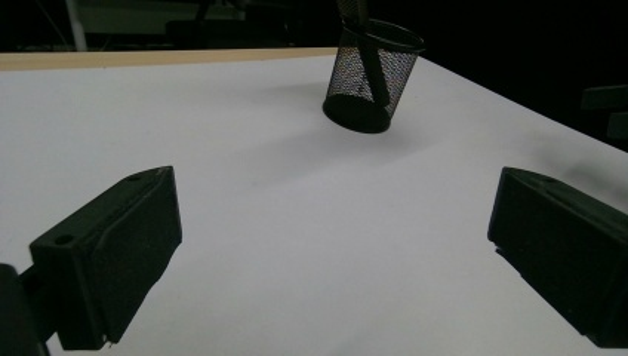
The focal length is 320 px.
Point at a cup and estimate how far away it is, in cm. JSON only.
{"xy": [371, 73], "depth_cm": 31.7}
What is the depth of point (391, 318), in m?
0.184
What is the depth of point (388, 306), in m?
0.190
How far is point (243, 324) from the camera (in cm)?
16.3
